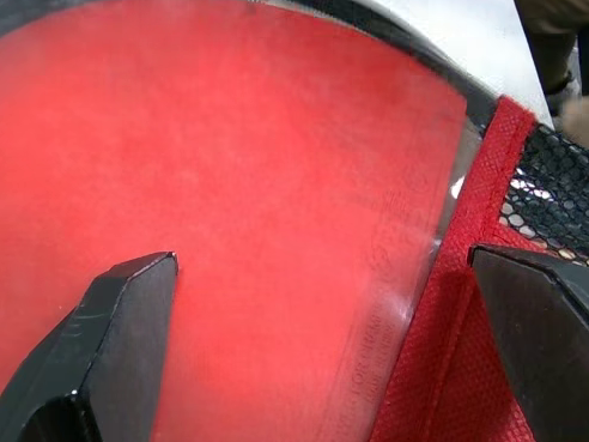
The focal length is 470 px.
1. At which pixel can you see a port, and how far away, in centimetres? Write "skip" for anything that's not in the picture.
skip
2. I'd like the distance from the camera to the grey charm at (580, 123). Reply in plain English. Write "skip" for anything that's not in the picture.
skip
